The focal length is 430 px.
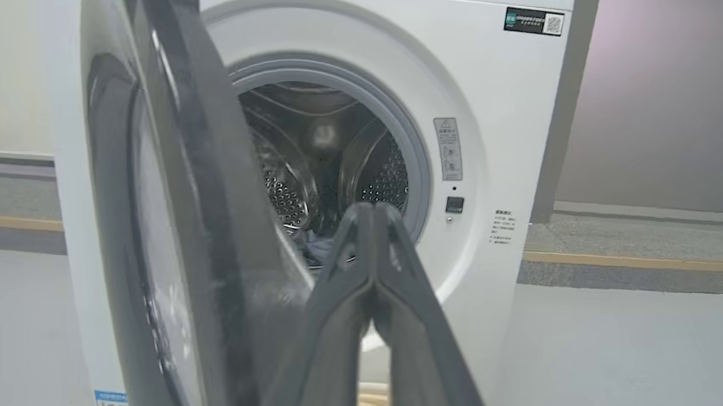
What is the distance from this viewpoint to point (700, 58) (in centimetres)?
122.2

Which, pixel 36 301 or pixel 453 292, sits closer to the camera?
pixel 453 292

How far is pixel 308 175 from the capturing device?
2.789ft

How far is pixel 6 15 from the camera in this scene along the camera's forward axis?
52.33 inches

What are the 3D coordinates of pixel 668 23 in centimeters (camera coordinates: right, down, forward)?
(94.6, -55.0, 119.1)

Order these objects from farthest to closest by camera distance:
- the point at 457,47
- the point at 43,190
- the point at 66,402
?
the point at 43,190 > the point at 66,402 > the point at 457,47

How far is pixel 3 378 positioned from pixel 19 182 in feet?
2.843

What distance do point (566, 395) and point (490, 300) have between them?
0.469 m

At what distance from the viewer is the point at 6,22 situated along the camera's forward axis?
52.70 inches

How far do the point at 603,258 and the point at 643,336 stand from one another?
24.2cm

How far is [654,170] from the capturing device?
54.34 inches

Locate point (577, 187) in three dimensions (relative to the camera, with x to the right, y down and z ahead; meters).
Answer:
(0.757, -0.051, 1.443)

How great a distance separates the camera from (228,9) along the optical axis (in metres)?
0.458

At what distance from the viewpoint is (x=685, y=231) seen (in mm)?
1353

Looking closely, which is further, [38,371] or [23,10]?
[23,10]

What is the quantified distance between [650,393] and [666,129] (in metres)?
0.877

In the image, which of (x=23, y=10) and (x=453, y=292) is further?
(x=23, y=10)

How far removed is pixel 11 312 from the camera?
1098 millimetres

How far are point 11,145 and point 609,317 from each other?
2.009 m

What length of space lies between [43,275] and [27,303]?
154 millimetres

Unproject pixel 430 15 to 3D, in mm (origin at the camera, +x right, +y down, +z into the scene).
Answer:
(75, -204, 443)

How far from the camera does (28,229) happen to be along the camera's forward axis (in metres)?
1.321

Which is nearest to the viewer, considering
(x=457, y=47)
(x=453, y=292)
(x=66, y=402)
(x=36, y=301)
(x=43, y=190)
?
(x=457, y=47)
